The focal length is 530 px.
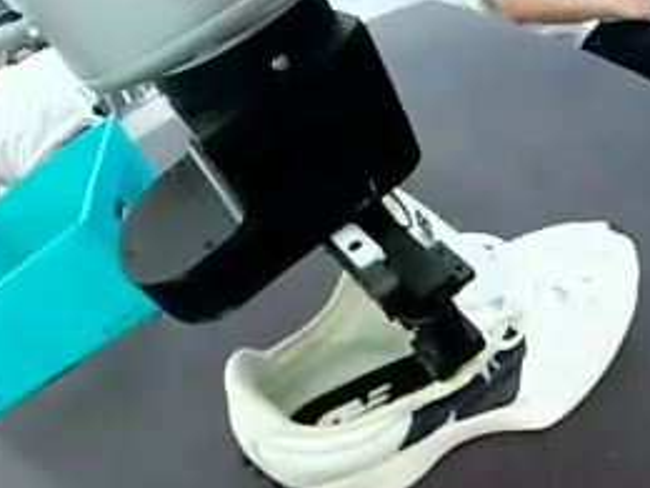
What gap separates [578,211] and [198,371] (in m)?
0.370

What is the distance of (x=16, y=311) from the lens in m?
0.495

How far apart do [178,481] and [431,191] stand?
0.361 meters

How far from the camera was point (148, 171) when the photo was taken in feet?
2.645

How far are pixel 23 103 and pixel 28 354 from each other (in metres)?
1.004

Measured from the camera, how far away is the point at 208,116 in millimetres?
153

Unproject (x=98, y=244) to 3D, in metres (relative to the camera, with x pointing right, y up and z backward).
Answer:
(-0.222, 0.008, -0.492)

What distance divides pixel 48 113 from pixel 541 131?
1234 millimetres

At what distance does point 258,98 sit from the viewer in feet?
0.494

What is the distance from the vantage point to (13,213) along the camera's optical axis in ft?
2.600

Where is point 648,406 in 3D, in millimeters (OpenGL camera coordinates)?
(206, -93, -278)

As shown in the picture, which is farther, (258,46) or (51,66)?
(51,66)

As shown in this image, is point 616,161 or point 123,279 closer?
point 616,161

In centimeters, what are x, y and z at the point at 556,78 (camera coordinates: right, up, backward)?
(29.3, 22.8, -62.3)

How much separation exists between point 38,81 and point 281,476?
4.604 feet

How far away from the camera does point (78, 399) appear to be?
50.6 centimetres

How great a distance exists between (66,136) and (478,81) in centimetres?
109.1

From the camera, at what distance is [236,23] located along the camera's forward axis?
122mm

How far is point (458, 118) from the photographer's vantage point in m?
0.620

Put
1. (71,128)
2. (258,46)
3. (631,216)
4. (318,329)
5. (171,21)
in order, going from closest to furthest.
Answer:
1. (171,21)
2. (258,46)
3. (318,329)
4. (631,216)
5. (71,128)

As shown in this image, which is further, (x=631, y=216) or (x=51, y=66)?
(x=51, y=66)

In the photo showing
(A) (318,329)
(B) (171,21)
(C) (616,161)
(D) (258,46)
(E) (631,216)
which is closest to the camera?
(B) (171,21)

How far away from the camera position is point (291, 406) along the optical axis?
324 millimetres
